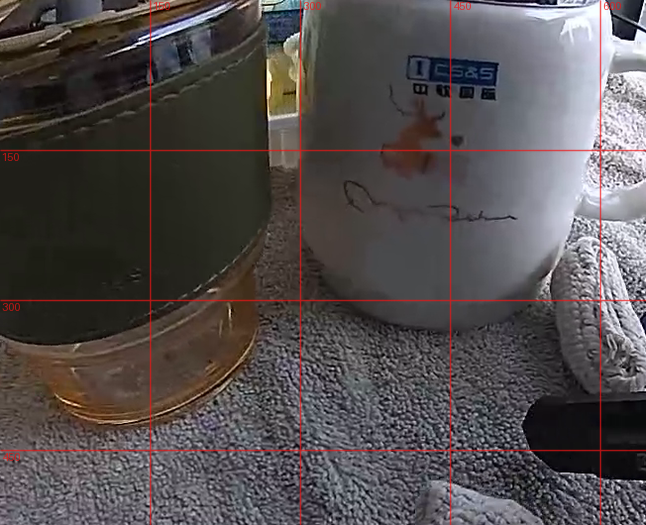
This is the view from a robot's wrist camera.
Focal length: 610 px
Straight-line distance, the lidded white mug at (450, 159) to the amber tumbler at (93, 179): 3.2 in.
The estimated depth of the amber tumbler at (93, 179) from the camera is 4.3 in.
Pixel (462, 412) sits 6.1 in from the camera.
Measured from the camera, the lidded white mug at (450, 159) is 5.7 in away.
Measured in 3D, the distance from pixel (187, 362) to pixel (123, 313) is 1.1 in.
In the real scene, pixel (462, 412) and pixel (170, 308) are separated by 3.1 in, point to point.
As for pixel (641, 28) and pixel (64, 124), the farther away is pixel (641, 28).
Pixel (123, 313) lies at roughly 5.0 in from the camera.
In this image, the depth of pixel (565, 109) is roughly 5.6 in.
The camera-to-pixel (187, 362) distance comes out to 6.0 in.
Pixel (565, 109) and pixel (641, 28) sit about 18.7 in from each other.
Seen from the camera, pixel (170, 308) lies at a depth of 5.2 in.
